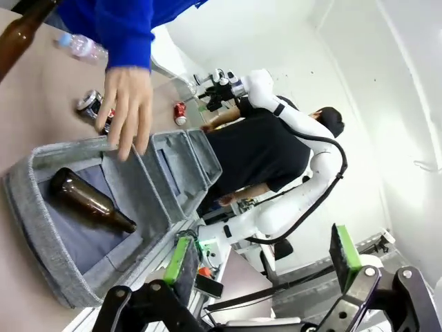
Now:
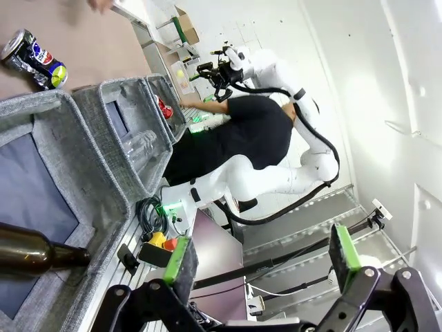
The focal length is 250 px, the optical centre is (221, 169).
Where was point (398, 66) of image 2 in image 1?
[420, 104]
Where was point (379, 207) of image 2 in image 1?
[383, 234]
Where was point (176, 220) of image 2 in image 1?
[210, 254]
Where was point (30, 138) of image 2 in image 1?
[100, 168]
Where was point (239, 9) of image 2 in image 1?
[272, 63]
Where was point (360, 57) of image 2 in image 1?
[386, 100]
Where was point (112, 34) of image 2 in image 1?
[157, 93]
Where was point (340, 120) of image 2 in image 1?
[374, 166]
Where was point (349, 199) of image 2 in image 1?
hidden
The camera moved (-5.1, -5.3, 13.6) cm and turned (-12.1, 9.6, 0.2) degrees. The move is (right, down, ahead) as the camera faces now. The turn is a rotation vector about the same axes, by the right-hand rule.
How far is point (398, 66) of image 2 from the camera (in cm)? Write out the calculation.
Same point in image 1: (420, 104)
Lens distortion: too large to triangulate
Depth by eye ≈ 162.1 cm
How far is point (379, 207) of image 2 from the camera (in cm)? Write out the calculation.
Same point in image 1: (383, 234)
Lens distortion: too large to triangulate
Depth by eye ≈ 54.9 cm
